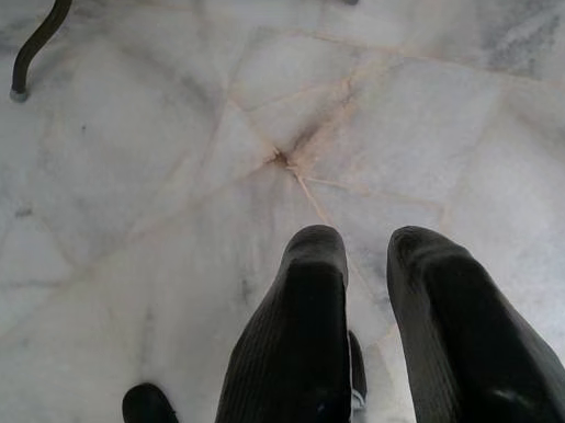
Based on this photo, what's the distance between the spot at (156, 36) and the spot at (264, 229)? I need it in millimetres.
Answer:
443 millimetres
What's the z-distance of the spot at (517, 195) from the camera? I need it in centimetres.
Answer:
63.8 centimetres
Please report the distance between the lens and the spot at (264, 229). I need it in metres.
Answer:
0.699 metres
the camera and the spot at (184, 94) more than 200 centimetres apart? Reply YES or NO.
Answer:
NO
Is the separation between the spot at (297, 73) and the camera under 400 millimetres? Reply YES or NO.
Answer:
NO
